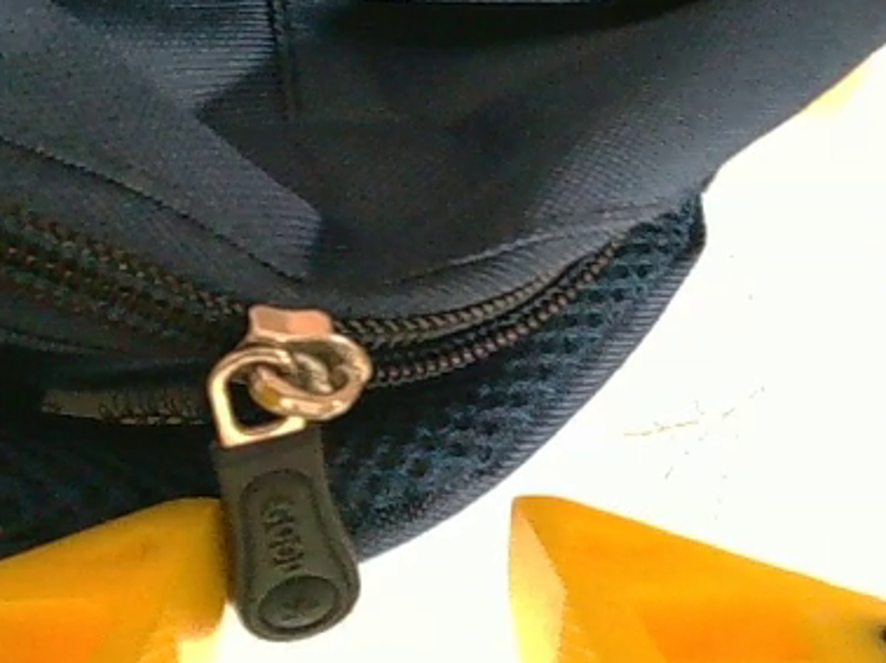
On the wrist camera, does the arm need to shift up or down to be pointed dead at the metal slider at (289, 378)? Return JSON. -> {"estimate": "up"}
